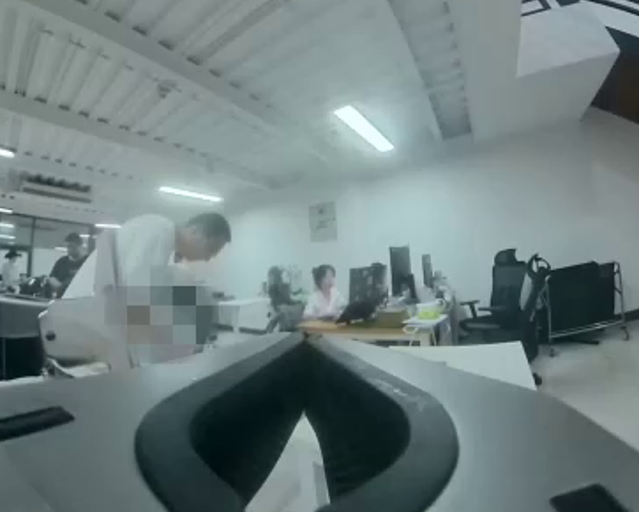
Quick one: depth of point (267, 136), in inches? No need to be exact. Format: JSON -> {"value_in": 142}
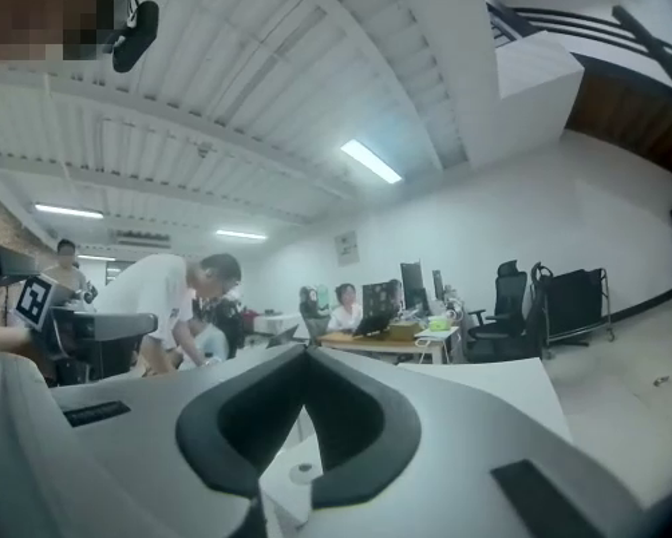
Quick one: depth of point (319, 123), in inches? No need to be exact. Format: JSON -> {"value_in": 84}
